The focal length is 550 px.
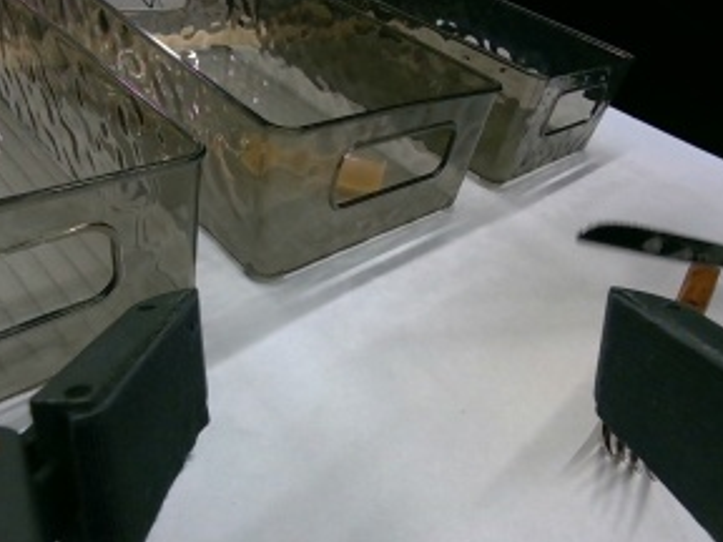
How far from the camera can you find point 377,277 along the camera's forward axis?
0.882 ft

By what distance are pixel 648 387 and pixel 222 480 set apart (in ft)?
0.44

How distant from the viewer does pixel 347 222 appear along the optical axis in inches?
10.34

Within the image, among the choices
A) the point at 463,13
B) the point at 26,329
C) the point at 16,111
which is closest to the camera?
the point at 26,329

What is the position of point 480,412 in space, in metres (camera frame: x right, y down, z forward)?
(0.048, 0.057, 0.217)

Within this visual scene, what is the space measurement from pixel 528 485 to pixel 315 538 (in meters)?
0.08

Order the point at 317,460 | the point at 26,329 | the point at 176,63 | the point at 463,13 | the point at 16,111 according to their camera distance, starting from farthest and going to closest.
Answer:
1. the point at 463,13
2. the point at 16,111
3. the point at 176,63
4. the point at 317,460
5. the point at 26,329

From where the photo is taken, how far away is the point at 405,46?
328 millimetres

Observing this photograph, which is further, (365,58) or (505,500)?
(365,58)

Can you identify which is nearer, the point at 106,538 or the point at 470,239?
the point at 106,538

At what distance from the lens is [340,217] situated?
256 mm

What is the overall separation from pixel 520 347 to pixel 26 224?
20.1 cm

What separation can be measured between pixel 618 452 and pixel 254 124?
19.1 cm

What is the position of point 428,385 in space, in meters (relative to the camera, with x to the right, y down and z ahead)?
(0.027, 0.047, 0.222)

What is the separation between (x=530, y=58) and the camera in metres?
0.46

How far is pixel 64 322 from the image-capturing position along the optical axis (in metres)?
0.17

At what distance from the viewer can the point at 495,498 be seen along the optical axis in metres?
0.19

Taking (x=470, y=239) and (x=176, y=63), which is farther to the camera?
(x=470, y=239)

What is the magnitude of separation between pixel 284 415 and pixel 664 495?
0.479ft

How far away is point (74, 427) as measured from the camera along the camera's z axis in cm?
6.1

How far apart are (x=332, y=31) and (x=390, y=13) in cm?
4.3

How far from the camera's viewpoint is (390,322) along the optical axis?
0.806ft

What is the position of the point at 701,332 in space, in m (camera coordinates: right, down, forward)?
(0.051, 0.009, 0.082)
